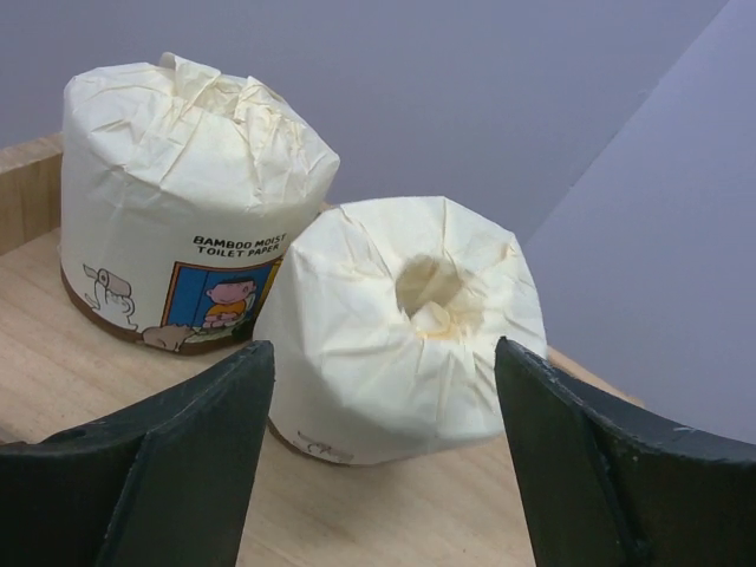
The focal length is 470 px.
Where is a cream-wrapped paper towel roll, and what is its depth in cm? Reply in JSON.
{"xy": [195, 174], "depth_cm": 17.9}
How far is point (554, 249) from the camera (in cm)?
51.0
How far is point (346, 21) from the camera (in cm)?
37.4
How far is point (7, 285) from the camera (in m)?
0.234
